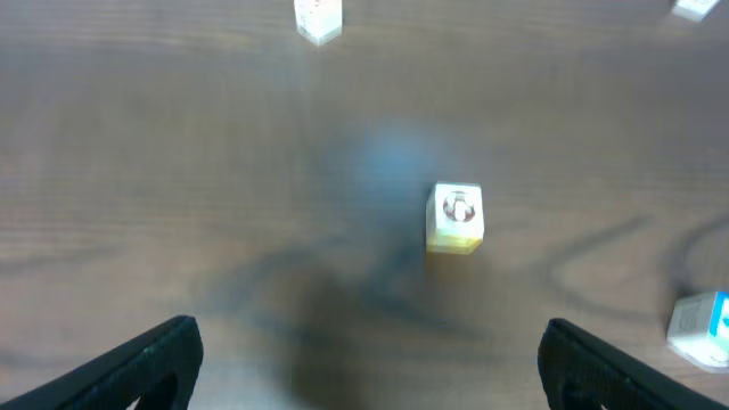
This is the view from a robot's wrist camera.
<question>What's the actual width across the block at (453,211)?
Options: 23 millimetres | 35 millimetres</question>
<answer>35 millimetres</answer>
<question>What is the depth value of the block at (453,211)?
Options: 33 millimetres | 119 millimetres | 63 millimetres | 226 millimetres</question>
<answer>226 millimetres</answer>
